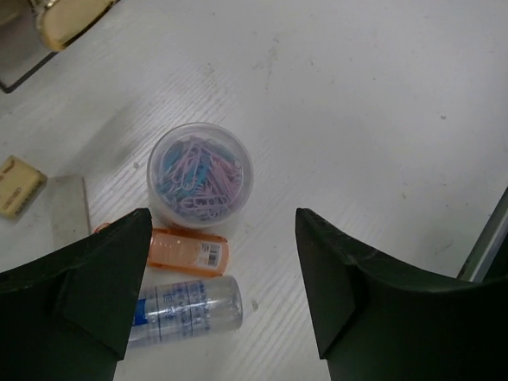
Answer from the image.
If the picture were mirrored vertically, on which side of the small yellow block located at (x=11, y=187) would the orange tube show up, left or right?
=> right
If a reach ended at the orange tube instead of the small yellow block located at (x=11, y=187), which way must the arm go to fix it, right or left?
=> left
